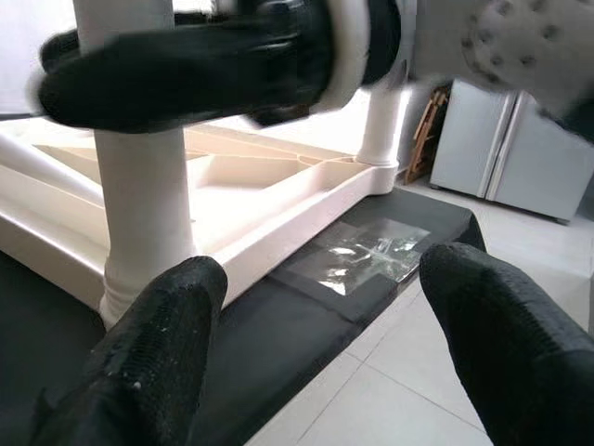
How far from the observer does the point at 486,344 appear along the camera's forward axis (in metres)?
0.071

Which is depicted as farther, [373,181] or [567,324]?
[373,181]

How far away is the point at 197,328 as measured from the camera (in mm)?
77

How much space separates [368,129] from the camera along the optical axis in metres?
0.468

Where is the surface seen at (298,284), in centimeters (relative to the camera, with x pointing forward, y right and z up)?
(31.0, -0.3, -5.1)

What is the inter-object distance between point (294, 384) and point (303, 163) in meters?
0.314

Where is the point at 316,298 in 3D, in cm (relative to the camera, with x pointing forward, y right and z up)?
(29.7, 1.2, -6.0)

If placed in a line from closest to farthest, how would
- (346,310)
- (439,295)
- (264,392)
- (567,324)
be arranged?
(567,324)
(439,295)
(264,392)
(346,310)

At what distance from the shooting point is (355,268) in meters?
0.341

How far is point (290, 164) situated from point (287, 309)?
248 millimetres

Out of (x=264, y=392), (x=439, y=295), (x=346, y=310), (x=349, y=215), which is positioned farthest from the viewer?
(x=349, y=215)

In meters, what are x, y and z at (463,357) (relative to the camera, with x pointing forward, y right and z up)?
(0.079, 0.033, -0.028)

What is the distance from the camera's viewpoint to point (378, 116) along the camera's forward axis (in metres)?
0.457

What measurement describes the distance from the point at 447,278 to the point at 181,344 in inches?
2.33

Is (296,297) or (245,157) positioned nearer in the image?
(296,297)

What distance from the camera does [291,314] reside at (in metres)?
0.277

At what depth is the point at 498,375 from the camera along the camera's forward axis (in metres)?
0.067

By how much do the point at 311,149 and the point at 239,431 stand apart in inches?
15.18

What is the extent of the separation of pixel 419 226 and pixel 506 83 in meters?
0.283

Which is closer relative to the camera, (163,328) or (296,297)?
(163,328)

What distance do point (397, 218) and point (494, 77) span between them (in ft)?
0.959

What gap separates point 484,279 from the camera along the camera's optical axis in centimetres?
7.5

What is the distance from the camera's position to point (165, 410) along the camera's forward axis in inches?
2.40
